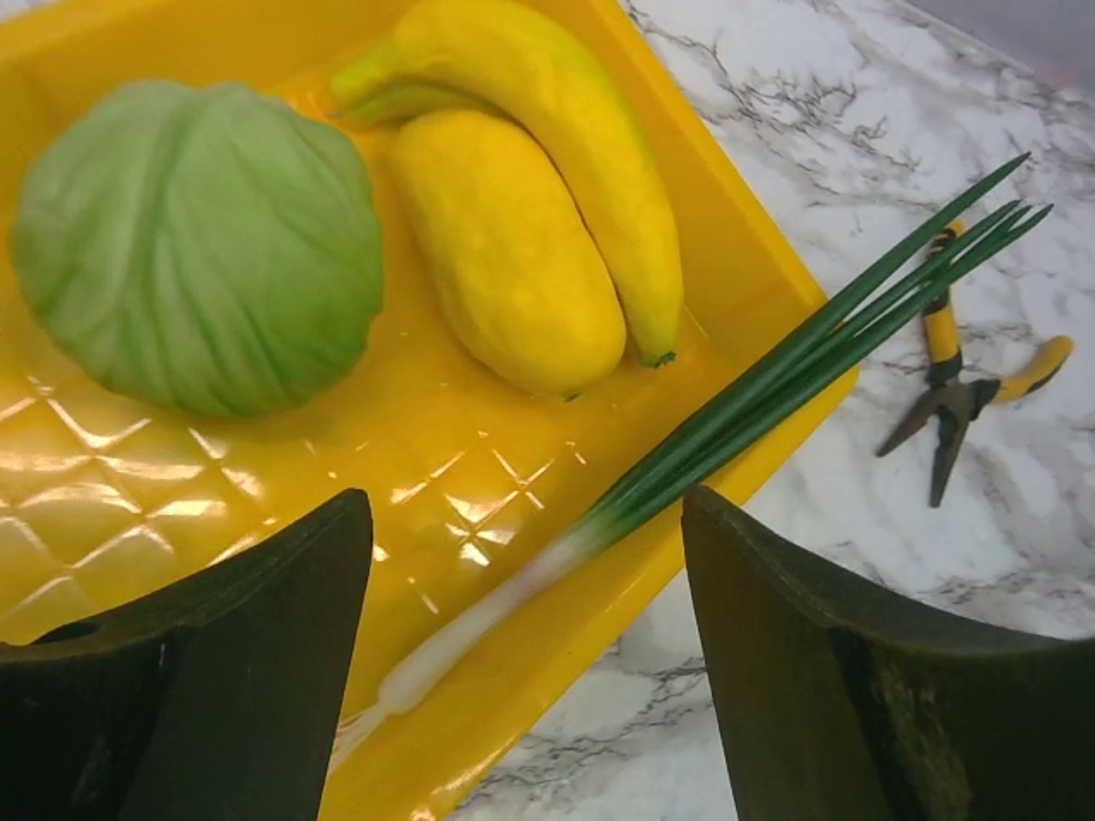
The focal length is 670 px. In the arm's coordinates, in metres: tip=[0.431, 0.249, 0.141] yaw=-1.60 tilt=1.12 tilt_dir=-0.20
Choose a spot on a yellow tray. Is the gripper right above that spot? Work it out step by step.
Yellow tray: at (206, 479)
Going straight down, the gripper lands at: (433, 529)
Gap right in the picture ≈ -0.081 m
Gap up in the picture ≈ 0.017 m
Picture right, in the arm's axes = (cos(yaw), sin(yaw)) = (cos(-1.60), sin(-1.60)) = (-0.029, -1.000)
Picture up, in the arm's axes = (-sin(yaw), cos(yaw)) = (1.000, -0.029)
Move = gap right × picture right + gap up × picture up = -0.081 × (-0.029, -1.000) + 0.017 × (1.000, -0.029) = (0.019, 0.081) m
Goal = tip + move = (0.431, 0.249) + (0.019, 0.081) = (0.450, 0.330) m
Distance to move = √(0.019² + 0.081²) = 0.083 m
Lined up (within 0.02 m)? 0.083 ≥ 0.02, so no
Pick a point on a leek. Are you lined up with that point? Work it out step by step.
Leek: at (686, 459)
Going straight down, the gripper lands at: (433, 529)
Gap right in the picture ≈ 0.081 m
Gap up in the picture ≈ 0.023 m
Picture right, in the arm's axes = (cos(yaw), sin(yaw)) = (cos(-1.60), sin(-1.60)) = (-0.029, -1.000)
Picture up, in the arm's axes = (-sin(yaw), cos(yaw)) = (1.000, -0.029)
Move = gap right × picture right + gap up × picture up = 0.081 × (-0.029, -1.000) + 0.023 × (1.000, -0.029) = (0.021, -0.082) m
Goal = tip + move = (0.431, 0.249) + (0.021, -0.082) = (0.452, 0.167) m
Distance to move = √(0.021² + (-0.082)²) = 0.085 m
Lined up (within 0.02 m)? 0.085 ≥ 0.02, so no
